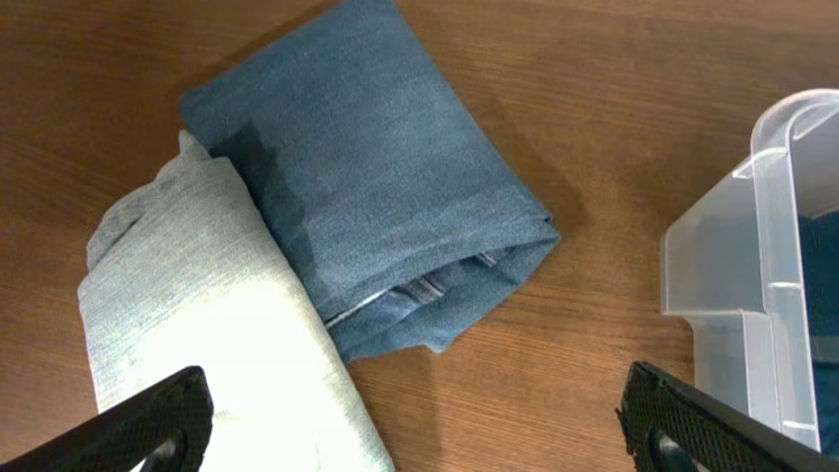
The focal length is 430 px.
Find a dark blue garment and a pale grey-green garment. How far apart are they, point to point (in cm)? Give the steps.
Dark blue garment: at (414, 234), depth ≈ 25.9 cm
Pale grey-green garment: at (193, 300), depth ≈ 24.9 cm
Difference across the image ≈ 13.6 cm
Depth difference = 25.9 - 24.9 = 1.0 cm
Total distance = √(difference across the image² + depth difference²) = √(13.6² + 1.0²) = 13.6 cm
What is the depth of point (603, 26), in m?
0.356
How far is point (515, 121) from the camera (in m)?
0.340
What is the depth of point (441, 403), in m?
0.288
